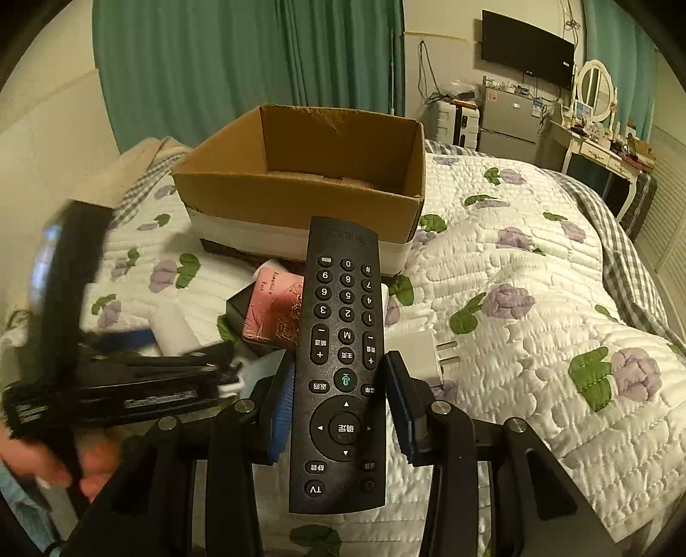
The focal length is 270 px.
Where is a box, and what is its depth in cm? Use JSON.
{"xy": [279, 167], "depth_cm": 35.7}
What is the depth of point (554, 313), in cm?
14.1
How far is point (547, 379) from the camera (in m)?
0.108
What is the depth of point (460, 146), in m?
1.344
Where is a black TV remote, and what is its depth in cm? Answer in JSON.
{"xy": [339, 397], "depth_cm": 9.8}
